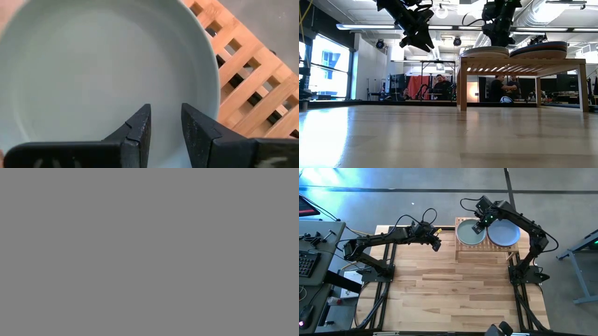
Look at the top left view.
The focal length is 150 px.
How far apart are the jaw tips and the mint plate at pixel x=103, y=70?
Options: 14.5 cm | 7.9 cm | 4.3 cm
7.9 cm
